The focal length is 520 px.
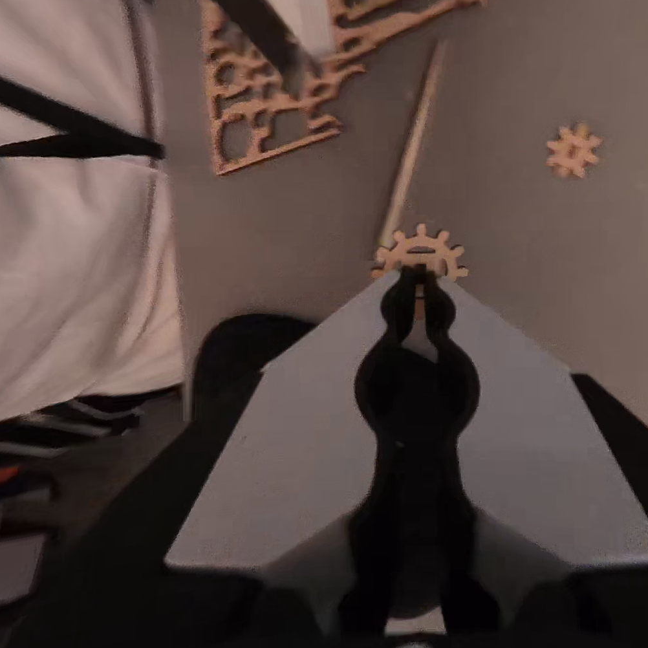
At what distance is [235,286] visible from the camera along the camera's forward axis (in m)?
0.326

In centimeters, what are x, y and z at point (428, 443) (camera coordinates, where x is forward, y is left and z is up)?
(21.9, -4.7, -5.1)

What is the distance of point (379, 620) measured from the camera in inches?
10.00

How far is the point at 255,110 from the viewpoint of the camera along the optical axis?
0.994 feet

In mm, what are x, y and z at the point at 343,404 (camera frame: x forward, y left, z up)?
(89, -5, -14)

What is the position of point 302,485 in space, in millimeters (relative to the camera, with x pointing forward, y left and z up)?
(76, 2, -23)

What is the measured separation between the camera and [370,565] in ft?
0.781

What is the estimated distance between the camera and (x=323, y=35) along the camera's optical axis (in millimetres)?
112

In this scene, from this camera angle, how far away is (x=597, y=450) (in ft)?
0.238

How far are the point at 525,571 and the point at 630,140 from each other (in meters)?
0.176

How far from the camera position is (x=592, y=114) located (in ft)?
0.604

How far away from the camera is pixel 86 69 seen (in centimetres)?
34.2

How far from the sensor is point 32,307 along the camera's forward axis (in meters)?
0.322
